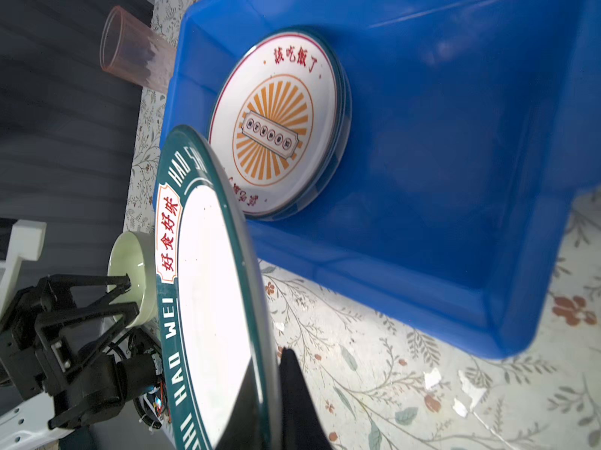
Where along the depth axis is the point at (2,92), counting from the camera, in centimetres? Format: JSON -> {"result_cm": 42.0}
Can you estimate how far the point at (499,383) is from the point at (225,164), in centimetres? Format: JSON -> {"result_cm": 33.1}
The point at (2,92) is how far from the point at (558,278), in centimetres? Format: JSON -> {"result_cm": 82.1}
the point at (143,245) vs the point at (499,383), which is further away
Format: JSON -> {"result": "point at (143,245)"}
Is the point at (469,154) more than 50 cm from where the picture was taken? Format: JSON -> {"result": false}
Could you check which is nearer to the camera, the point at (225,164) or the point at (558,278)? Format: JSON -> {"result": "point at (558,278)"}
